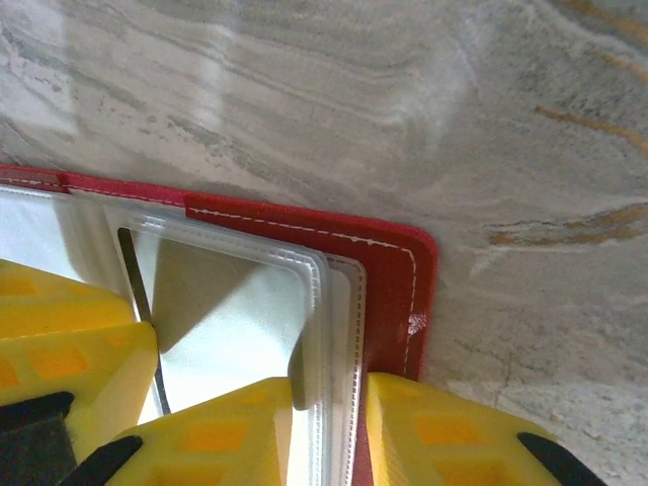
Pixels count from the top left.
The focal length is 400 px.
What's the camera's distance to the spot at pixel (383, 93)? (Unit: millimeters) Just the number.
67
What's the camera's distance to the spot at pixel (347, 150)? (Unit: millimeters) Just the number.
74
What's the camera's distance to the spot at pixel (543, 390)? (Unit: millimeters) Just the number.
79
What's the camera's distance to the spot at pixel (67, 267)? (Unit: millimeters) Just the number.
123
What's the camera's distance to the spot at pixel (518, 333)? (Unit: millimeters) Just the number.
76
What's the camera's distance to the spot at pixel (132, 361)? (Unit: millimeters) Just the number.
95
